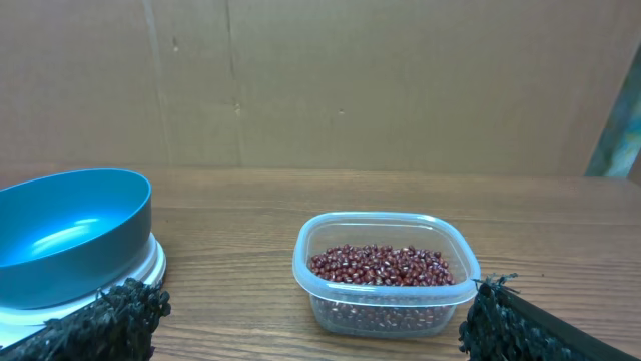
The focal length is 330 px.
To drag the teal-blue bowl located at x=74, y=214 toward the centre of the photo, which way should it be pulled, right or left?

right

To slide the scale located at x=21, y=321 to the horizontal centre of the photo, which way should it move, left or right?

right

